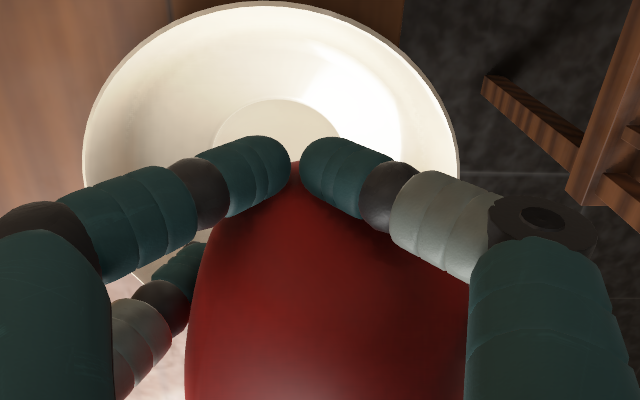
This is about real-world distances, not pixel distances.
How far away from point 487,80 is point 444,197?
3.520ft

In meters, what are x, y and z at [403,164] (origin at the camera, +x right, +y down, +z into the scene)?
(0.018, -0.008, 0.096)

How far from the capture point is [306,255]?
10.0 centimetres

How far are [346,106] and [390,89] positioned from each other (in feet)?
0.09

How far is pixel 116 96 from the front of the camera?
206 millimetres

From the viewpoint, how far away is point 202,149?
259 millimetres

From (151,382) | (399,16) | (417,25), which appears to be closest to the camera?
(399,16)

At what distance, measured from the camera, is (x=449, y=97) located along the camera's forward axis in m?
1.10

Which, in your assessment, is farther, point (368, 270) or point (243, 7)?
point (243, 7)

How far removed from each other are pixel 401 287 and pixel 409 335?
0.01 metres

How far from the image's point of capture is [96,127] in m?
0.21

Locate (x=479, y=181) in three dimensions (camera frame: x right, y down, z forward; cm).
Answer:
(43.5, -5.0, 122.0)

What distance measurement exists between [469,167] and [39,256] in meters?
1.22

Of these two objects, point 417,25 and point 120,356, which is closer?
point 120,356

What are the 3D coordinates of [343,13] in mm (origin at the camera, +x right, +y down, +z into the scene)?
(12, -97, 233)

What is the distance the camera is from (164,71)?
0.22 meters

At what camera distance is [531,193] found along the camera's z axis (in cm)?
124.6

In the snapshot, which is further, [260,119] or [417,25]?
[417,25]

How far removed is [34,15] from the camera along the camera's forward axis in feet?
0.75

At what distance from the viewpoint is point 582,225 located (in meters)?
0.08

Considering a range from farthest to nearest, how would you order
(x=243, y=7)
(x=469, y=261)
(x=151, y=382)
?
(x=151, y=382)
(x=243, y=7)
(x=469, y=261)

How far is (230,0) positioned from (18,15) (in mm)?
108

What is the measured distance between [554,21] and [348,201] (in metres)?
1.13
